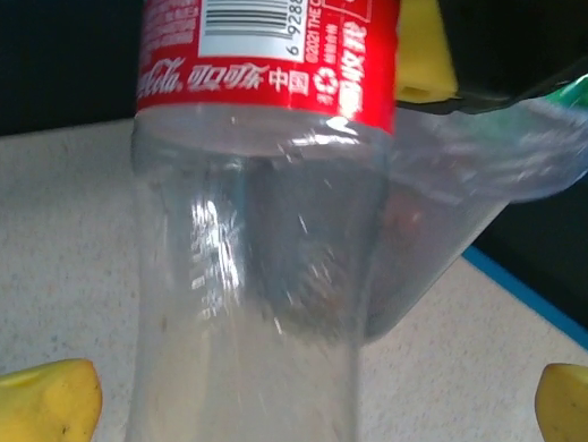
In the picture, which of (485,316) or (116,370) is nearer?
(116,370)

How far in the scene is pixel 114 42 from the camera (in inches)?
20.67

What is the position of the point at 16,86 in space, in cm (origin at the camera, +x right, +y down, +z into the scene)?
(-29.0, -14.1, 46.9)

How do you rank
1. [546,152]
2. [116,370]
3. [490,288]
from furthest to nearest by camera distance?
[490,288] → [116,370] → [546,152]

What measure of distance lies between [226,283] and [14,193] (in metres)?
0.426

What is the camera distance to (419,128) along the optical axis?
0.810 ft

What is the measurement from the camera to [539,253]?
0.642m

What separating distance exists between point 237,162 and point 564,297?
699 mm

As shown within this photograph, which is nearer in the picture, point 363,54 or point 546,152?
point 363,54

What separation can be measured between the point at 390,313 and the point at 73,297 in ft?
0.920

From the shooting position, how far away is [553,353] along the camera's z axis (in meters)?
0.550

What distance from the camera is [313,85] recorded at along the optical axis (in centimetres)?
8.3

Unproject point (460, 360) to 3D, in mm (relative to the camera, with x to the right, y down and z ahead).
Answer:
(184, 154, 477)

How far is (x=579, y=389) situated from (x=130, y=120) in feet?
2.016

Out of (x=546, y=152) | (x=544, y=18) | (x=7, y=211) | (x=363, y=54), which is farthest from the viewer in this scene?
(x=7, y=211)

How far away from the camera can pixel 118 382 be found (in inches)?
12.93

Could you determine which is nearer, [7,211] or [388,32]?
[388,32]

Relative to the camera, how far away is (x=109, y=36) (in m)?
0.515

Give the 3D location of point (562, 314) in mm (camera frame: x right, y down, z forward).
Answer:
(399, 139, 635)

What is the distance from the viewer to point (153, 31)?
9.0 centimetres

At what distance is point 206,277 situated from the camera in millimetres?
92

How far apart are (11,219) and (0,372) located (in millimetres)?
156

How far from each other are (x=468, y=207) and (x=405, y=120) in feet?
0.322
